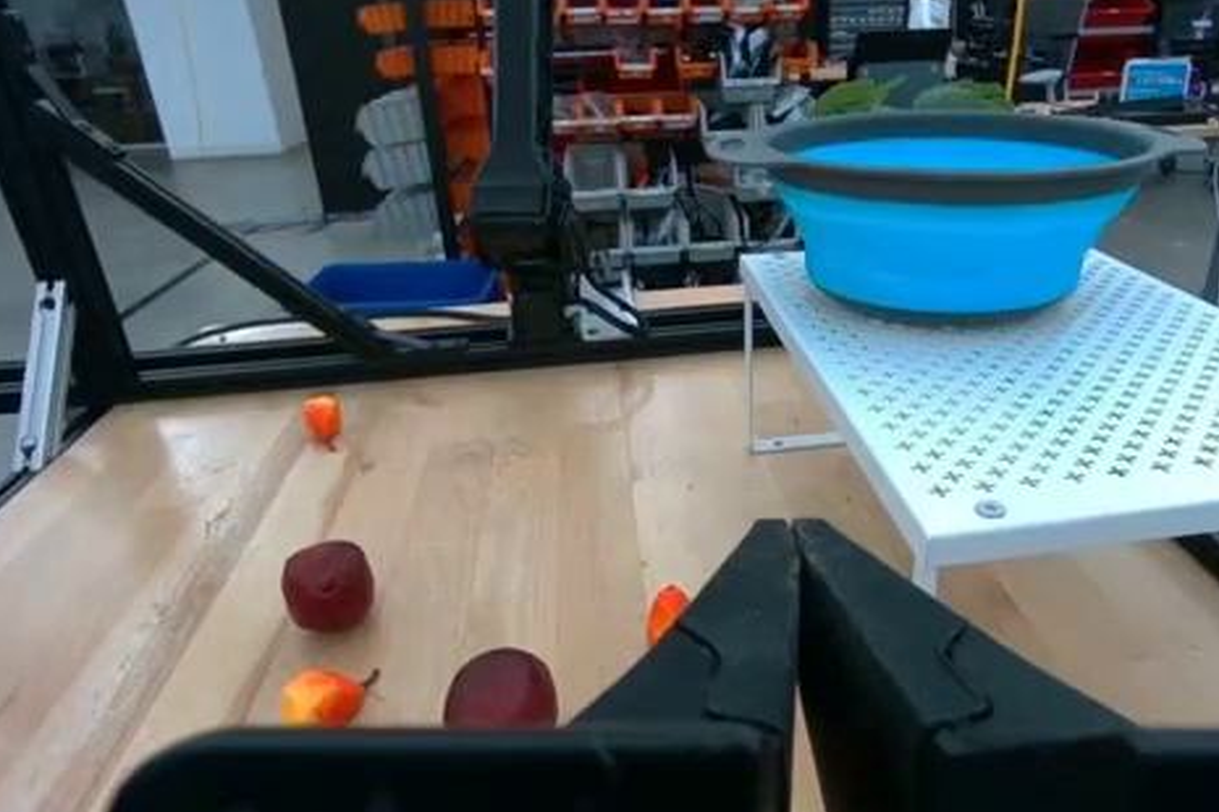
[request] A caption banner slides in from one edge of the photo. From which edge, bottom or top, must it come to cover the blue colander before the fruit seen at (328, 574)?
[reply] top
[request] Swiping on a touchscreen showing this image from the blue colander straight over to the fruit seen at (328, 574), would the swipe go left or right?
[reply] left
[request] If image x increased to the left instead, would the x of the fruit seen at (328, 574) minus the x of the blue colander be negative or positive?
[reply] positive
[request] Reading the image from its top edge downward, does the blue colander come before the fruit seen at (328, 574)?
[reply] yes
